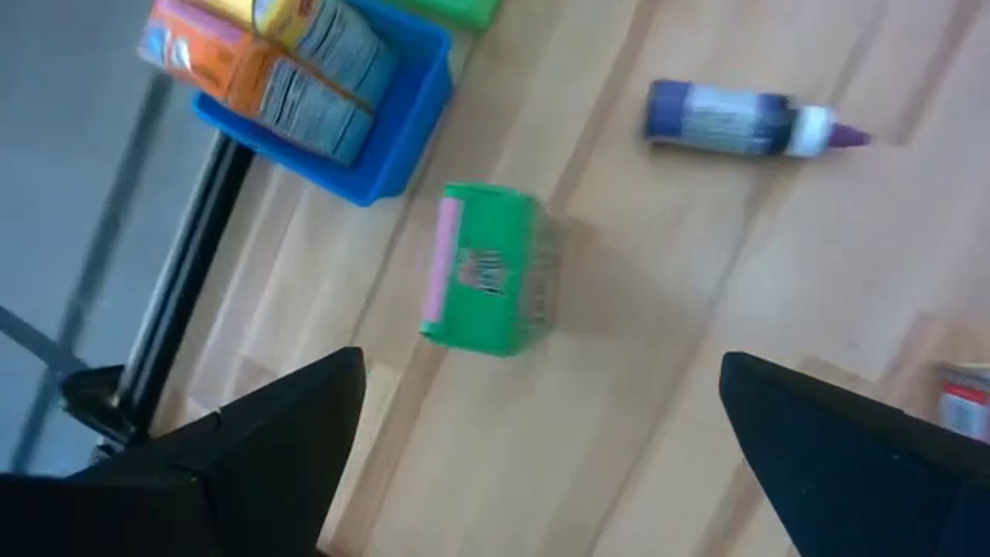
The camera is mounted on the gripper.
Q1. Left or right: where is the green cereal box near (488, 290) relative to the jaws? Answer in JSON.
A1. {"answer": "left"}

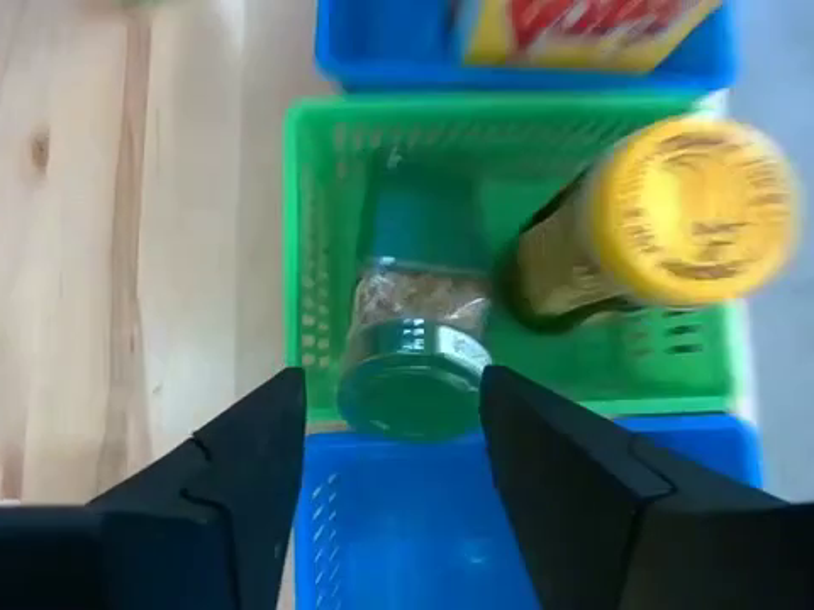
Q2. Left or right: where is the yellow cap relative to the jaws? Answer in JSON.
A2. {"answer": "right"}

